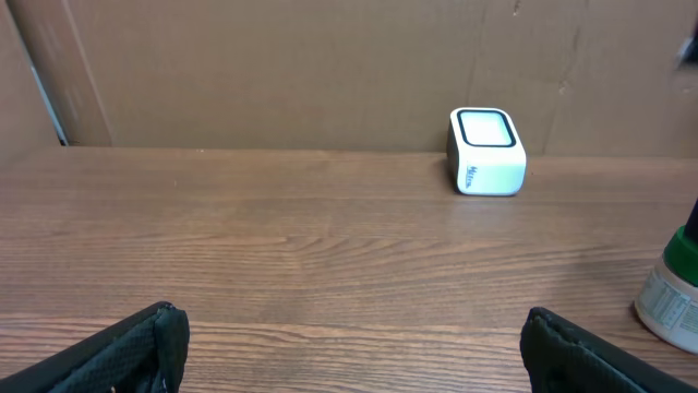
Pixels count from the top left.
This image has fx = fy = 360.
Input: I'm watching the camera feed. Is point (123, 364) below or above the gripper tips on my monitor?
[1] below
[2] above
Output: 1
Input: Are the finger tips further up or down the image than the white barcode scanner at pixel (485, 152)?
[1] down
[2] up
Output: 1
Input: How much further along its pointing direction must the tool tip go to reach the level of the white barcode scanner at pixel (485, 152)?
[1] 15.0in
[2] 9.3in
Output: 1
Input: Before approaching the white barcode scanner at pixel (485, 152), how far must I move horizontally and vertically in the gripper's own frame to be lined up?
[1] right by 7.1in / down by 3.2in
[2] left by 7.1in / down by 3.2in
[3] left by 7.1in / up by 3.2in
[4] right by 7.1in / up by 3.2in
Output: 1
